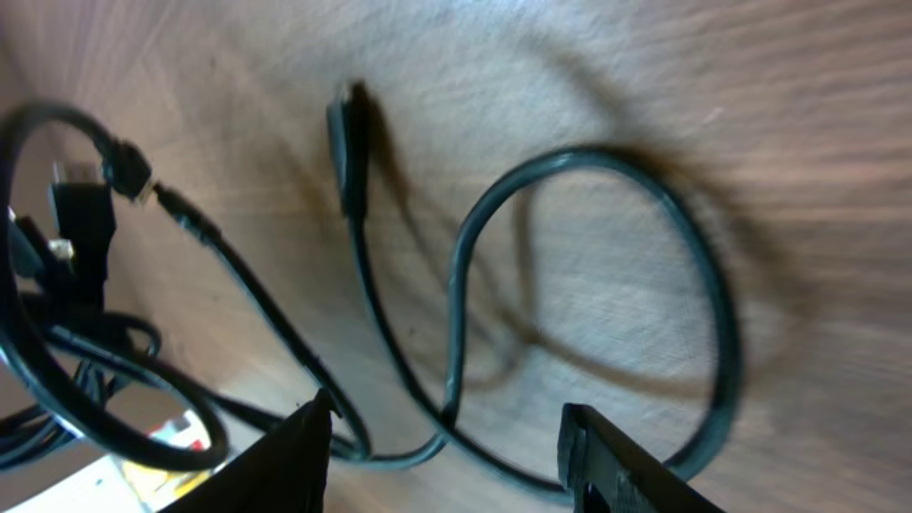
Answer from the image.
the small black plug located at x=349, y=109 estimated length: 4.5 centimeters
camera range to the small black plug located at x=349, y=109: 15.4 centimeters
